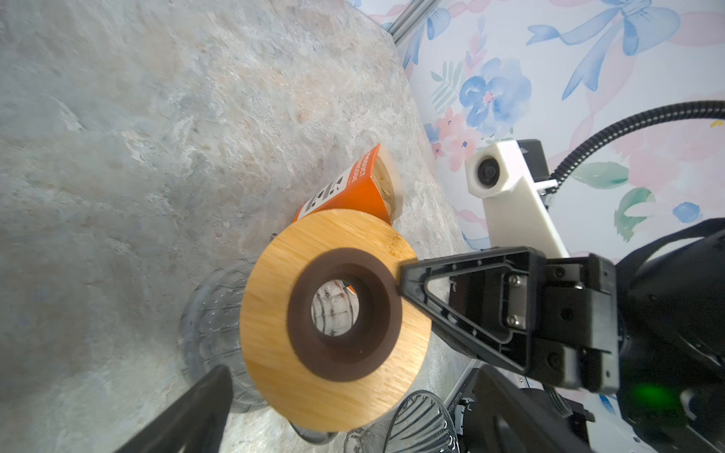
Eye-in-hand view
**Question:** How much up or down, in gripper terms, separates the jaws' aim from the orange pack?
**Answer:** 21 mm up.

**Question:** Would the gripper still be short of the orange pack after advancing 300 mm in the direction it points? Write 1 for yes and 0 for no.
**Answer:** 0

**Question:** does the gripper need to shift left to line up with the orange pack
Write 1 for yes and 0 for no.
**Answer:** 0

